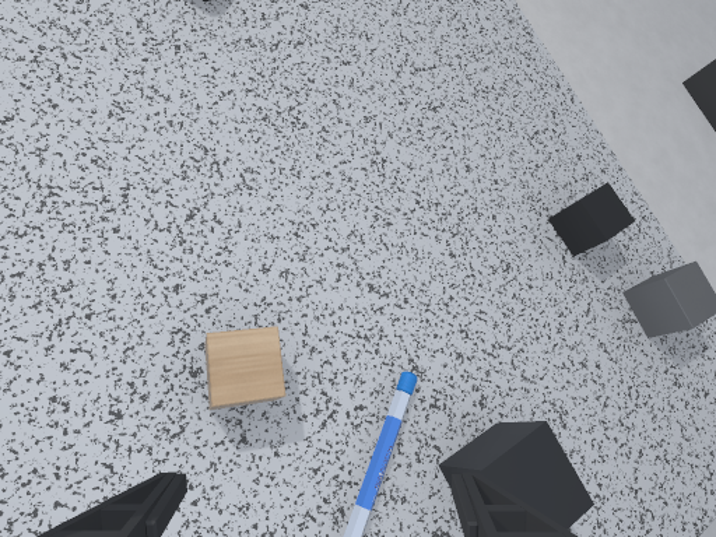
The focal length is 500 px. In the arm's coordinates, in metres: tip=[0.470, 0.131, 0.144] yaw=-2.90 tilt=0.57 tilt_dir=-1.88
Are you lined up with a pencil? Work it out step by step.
Pencil: pixel (381, 456)
Where the gripper would land: (257, 459)
Gap right in the picture ≈ 0.054 m
Gap up in the picture ≈ 0.001 m
Picture right, in the arm's axes = (cos(yaw), sin(yaw)) = (cos(-2.90), sin(-2.90)) = (-0.971, -0.239)
Picture up, in the arm's axes = (-sin(yaw), cos(yaw)) = (0.239, -0.971)
Move = gap right × picture right + gap up × picture up = 0.054 × (-0.971, -0.239) + 0.001 × (0.239, -0.971) = (-0.052, -0.014) m
Goal = tip + move = (0.470, 0.131) + (-0.052, -0.014) = (0.418, 0.117) m
Length of the move = √((-0.052)² + (-0.014)²) = 0.054 m
Lined up (within 0.02 m)? 0.054 ≥ 0.02, so no
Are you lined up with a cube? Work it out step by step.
Cube: pixel (244, 367)
Where the gripper would land: (257, 459)
Gap right in the picture ≈ -0.011 m
Gap up in the picture ≈ 0.036 m
Picture right, in the arm's axes = (cos(yaw), sin(yaw)) = (cos(-2.90), sin(-2.90)) = (-0.971, -0.239)
Picture up, in the arm's axes = (-sin(yaw), cos(yaw)) = (0.239, -0.971)
Move = gap right × picture right + gap up × picture up = -0.011 × (-0.971, -0.239) + 0.036 × (0.239, -0.971) = (0.019, -0.032) m
Goal = tip + move = (0.470, 0.131) + (0.019, -0.032) = (0.489, 0.099) m
Length of the move = √(0.019² + (-0.032)²) = 0.037 m
Lined up (within 0.02 m)? 0.037 ≥ 0.02, so no
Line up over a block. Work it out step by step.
Block: pixel (673, 301)
Where the gripper would land: (257, 459)
Gap right in the picture ≈ 0.222 m
Gap up in the picture ≈ 0.080 m
Picture right, in the arm's axes = (cos(yaw), sin(yaw)) = (cos(-2.90), sin(-2.90)) = (-0.971, -0.239)
Picture up, in the arm's axes = (-sin(yaw), cos(yaw)) = (0.239, -0.971)
Move = gap right × picture right + gap up × picture up = 0.222 × (-0.971, -0.239) + 0.080 × (0.239, -0.971) = (-0.196, -0.131) m
Goal = tip + move = (0.470, 0.131) + (-0.196, -0.131) = (0.274, 0.000) m
Length of the move = √((-0.196)² + (-0.131)²) = 0.236 m
Lined up before the move (within 0.02 m)? 0.236 ≥ 0.02, so no
